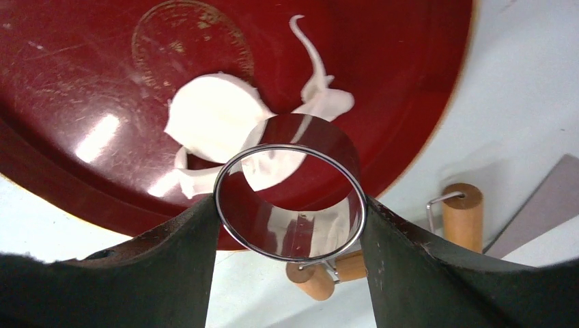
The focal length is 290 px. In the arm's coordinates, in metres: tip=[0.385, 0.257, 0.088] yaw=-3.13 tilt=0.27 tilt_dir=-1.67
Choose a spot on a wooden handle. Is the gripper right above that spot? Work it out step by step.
Wooden handle: at (461, 208)
Where the gripper would land: (288, 131)
Error right in the image ≈ 0.132 m
Error up in the image ≈ -0.058 m
Image right, in the arm's axes = (cos(yaw), sin(yaw)) = (cos(-3.13), sin(-3.13)) = (-1.000, -0.012)
Image up, in the arm's axes = (-sin(yaw), cos(yaw)) = (0.012, -1.000)
Move = error right × image right + error up × image up = 0.132 × (-1.000, -0.012) + (-0.058) × (0.012, -1.000) = (-0.133, 0.056) m
Goal = tip + move = (0.385, 0.257) + (-0.133, 0.056) = (0.252, 0.313) m
Length of the move = √((-0.133)² + 0.056²) = 0.144 m
Lined up (within 0.02 m)? 0.144 ≥ 0.02, so no
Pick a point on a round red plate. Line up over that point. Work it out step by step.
Round red plate: at (99, 58)
Where the gripper would land: (288, 131)
Error right in the image ≈ -0.112 m
Error up in the image ≈ 0.052 m
Image right, in the arm's axes = (cos(yaw), sin(yaw)) = (cos(-3.13), sin(-3.13)) = (-1.000, -0.012)
Image up, in the arm's axes = (-sin(yaw), cos(yaw)) = (0.012, -1.000)
Move = error right × image right + error up × image up = -0.112 × (-1.000, -0.012) + 0.052 × (0.012, -1.000) = (0.113, -0.051) m
Goal = tip + move = (0.385, 0.257) + (0.113, -0.051) = (0.498, 0.206) m
Length of the move = √(0.113² + (-0.051)²) = 0.124 m
Lined up to begin with (within 0.02 m)? 0.124 ≥ 0.02, so no
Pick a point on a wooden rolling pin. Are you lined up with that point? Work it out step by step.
Wooden rolling pin: at (310, 278)
Where the gripper would land: (288, 131)
Error right in the image ≈ 0.017 m
Error up in the image ≈ -0.130 m
Image right, in the arm's axes = (cos(yaw), sin(yaw)) = (cos(-3.13), sin(-3.13)) = (-1.000, -0.012)
Image up, in the arm's axes = (-sin(yaw), cos(yaw)) = (0.012, -1.000)
Move = error right × image right + error up × image up = 0.017 × (-1.000, -0.012) + (-0.130) × (0.012, -1.000) = (-0.019, 0.130) m
Goal = tip + move = (0.385, 0.257) + (-0.019, 0.130) = (0.366, 0.387) m
Length of the move = √((-0.019)² + 0.130²) = 0.131 m
Lined up (within 0.02 m)? 0.131 ≥ 0.02, so no
